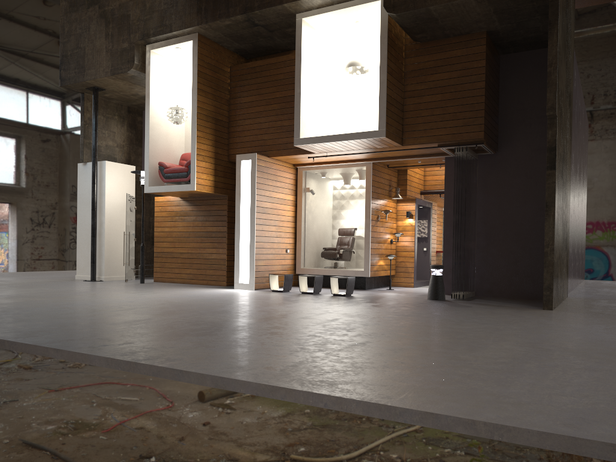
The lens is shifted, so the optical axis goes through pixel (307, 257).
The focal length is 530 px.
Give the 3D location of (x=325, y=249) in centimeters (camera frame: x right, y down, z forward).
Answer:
(47, -20, 1402)

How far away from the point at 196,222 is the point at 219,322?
7.21 metres

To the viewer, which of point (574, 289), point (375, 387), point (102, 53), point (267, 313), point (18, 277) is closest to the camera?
point (375, 387)

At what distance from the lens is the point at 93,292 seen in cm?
1080

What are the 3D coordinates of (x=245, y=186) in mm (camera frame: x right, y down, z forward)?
(-1414, -1609, 12101)

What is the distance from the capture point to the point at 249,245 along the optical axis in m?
12.0

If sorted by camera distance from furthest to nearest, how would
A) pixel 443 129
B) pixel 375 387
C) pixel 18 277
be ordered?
1. pixel 18 277
2. pixel 443 129
3. pixel 375 387

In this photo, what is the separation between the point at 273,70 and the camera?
40.3ft

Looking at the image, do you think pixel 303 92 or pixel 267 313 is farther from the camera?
pixel 303 92

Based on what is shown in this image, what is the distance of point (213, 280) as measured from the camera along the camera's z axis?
13.2 metres

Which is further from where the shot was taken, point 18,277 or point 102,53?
point 18,277

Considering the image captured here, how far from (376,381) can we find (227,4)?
9841 mm

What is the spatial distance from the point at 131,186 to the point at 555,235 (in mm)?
11022

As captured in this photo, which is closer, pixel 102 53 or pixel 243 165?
pixel 243 165

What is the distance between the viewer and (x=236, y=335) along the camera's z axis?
5725mm

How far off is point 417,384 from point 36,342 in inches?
143

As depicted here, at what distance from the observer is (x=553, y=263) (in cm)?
884

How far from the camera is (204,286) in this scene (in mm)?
13083

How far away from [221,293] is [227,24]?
228 inches

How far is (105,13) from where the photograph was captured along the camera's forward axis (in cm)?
1303

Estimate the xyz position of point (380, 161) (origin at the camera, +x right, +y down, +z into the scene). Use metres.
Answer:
(1.67, -2.21, 12.25)

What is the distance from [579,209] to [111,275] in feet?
44.6

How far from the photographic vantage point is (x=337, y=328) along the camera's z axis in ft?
20.8
